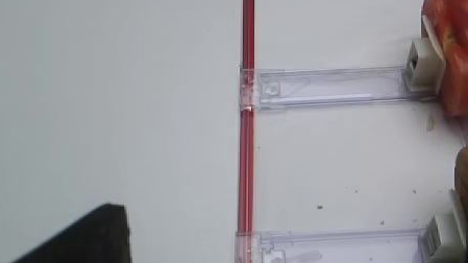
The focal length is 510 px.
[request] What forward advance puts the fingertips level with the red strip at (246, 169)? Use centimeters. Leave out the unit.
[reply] 22.9
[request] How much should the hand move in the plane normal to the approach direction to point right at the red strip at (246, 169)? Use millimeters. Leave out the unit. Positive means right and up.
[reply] (-34, -99)
